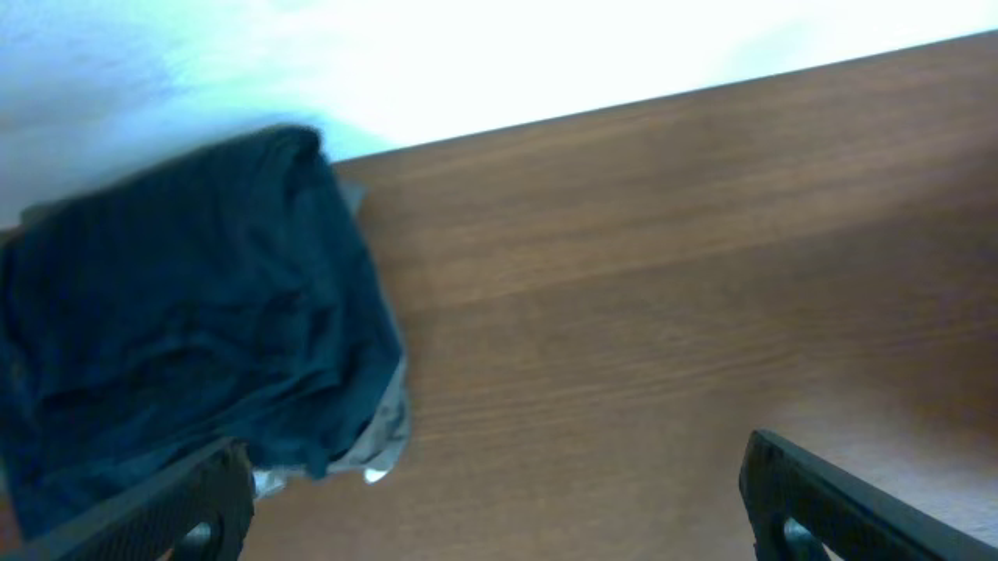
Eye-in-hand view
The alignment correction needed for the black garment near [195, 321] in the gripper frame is 21 centimeters to the left and 11 centimeters down.
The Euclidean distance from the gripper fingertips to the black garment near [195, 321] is 33 centimeters.
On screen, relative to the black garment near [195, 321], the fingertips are lower.
